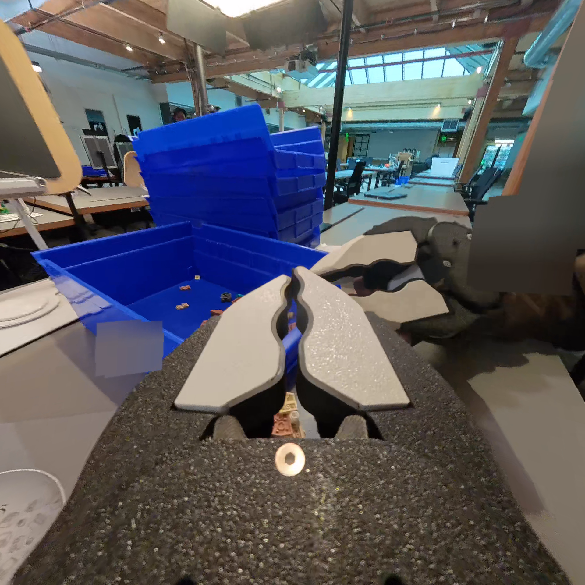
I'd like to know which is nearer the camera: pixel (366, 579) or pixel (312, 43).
pixel (366, 579)

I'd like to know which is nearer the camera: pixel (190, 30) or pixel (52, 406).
pixel (52, 406)

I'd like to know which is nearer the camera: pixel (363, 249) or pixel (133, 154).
pixel (363, 249)

